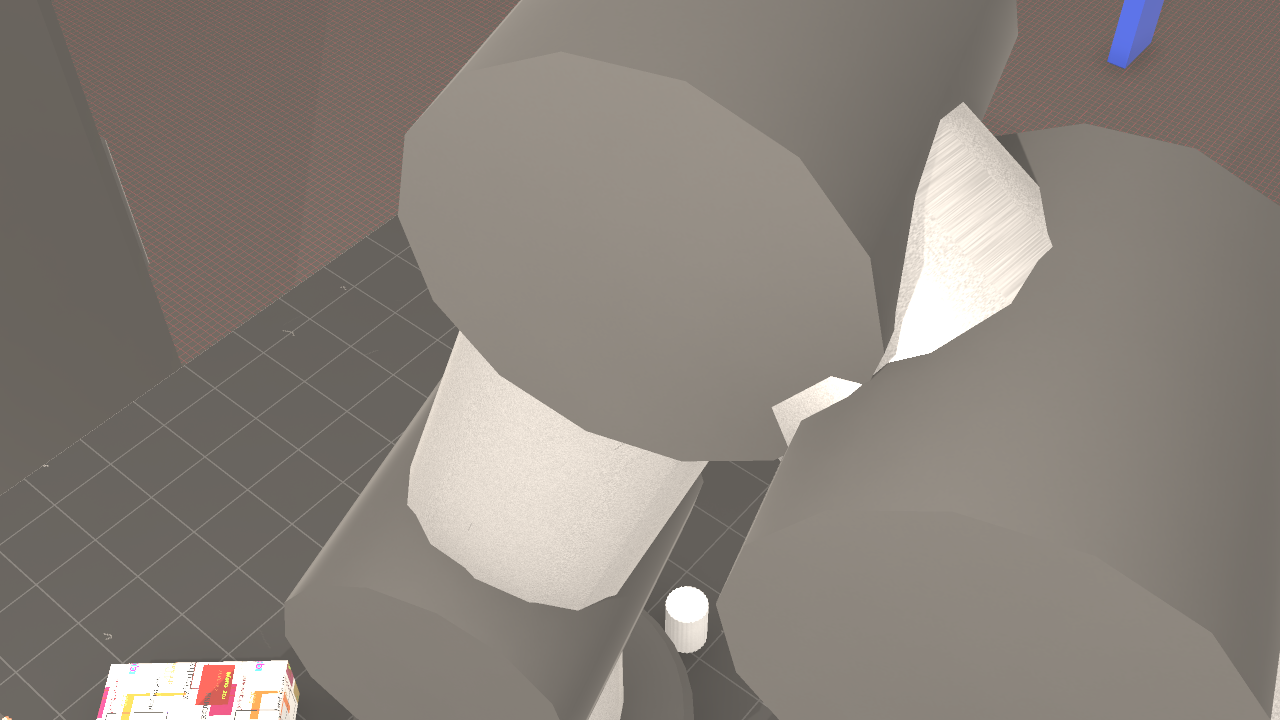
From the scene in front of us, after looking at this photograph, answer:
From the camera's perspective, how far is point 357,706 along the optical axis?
47.3cm

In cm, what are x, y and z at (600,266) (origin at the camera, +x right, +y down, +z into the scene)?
(-0.8, -1.8, 27.4)

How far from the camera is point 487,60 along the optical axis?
252 millimetres

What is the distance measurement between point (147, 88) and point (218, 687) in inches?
75.33

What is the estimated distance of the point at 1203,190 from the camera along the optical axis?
28.5 cm

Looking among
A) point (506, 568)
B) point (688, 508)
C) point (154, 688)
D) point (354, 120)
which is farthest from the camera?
point (354, 120)

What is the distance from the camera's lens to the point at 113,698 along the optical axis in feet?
1.85

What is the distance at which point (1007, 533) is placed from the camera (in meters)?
0.23

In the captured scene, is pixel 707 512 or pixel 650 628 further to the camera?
pixel 707 512

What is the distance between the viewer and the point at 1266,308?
0.895 ft

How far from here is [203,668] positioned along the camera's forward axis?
1.875ft

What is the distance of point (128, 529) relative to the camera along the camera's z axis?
0.65 meters

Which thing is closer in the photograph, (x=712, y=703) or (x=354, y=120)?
(x=712, y=703)

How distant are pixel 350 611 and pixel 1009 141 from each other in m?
0.24

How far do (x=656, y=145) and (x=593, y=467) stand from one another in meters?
0.13

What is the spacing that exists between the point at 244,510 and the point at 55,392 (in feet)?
2.88

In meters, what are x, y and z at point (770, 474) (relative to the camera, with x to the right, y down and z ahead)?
(0.062, 0.055, 0.674)
